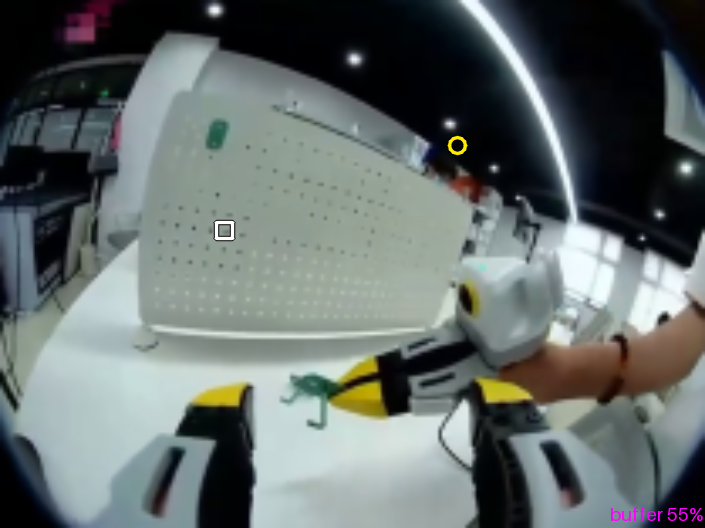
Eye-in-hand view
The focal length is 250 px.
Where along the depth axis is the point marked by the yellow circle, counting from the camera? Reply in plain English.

Roughly 353.5 cm from the viewpoint.

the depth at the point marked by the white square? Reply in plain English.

The depth is 32.3 cm.

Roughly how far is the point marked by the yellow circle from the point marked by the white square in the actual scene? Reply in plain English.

approx 423.7 cm

